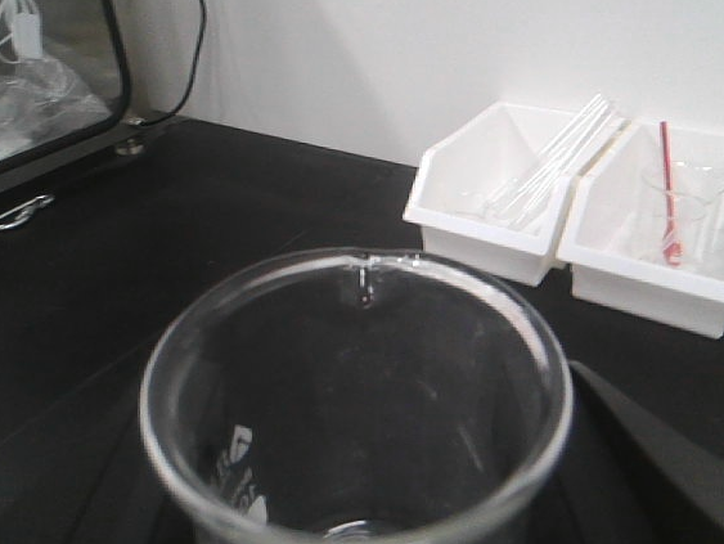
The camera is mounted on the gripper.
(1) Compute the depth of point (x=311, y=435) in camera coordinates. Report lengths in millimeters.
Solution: approximately 122 mm
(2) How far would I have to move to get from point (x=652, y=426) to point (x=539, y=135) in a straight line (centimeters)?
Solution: approximately 73.8 cm
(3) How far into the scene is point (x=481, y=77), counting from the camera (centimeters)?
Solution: approximately 79.6 cm
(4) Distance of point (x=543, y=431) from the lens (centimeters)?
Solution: approximately 8.8 cm
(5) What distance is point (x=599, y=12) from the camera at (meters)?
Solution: approximately 0.680 m
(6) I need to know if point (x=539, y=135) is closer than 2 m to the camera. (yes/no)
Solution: yes
